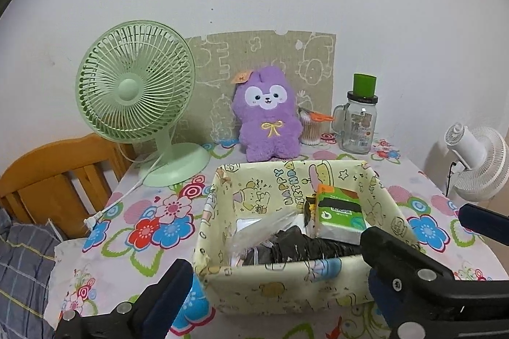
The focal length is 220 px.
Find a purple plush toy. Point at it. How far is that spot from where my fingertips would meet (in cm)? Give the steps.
Where the fingertips would meet: at (278, 257), depth ~ 13.1 cm
Purple plush toy: at (268, 116), depth ~ 43.4 cm
Ahead = object depth - fingertip depth = 43.4 - 13.1 = 30.3 cm
Right of the fingertips ~ -2.2 cm
Down from the fingertips ~ -20.4 cm
Straight-line distance = sqrt(ahead**2 + right**2 + down**2) = sqrt(30.3**2 + (-2.2)**2 + (-20.4)**2) = 36.6 cm
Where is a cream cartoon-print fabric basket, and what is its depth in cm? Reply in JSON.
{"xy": [277, 290], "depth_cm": 16.3}
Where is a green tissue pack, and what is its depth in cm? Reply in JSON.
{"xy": [340, 217], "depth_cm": 22.1}
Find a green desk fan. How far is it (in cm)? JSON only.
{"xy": [135, 90], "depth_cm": 25.3}
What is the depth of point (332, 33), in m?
0.43
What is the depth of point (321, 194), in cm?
24.9
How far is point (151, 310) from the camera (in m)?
0.07
